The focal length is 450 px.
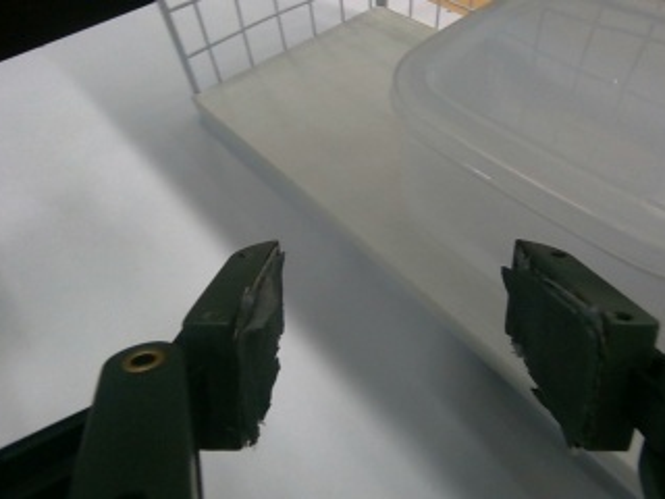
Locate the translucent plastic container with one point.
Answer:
[593,136]

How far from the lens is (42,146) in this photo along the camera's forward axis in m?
0.282

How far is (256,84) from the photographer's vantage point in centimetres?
27.5

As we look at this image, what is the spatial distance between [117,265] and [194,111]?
11.8 centimetres

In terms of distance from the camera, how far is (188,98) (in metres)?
0.298

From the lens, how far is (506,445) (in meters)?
0.152

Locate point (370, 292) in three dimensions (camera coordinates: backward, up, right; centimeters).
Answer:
(-19.6, -1.8, 1.7)

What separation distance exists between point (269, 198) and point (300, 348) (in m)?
0.087

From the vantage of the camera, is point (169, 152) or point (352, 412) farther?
point (169, 152)

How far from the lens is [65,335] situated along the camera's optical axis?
0.200 meters

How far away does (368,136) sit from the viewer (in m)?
0.234

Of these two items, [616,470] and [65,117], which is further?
[65,117]

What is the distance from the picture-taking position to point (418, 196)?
7.78 inches

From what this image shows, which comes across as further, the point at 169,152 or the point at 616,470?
the point at 169,152

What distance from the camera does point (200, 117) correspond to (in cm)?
28.5

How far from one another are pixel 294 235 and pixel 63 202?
131mm

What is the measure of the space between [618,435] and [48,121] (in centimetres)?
34.0

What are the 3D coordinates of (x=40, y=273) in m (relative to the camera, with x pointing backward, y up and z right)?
(-0.223, -0.011, -0.139)
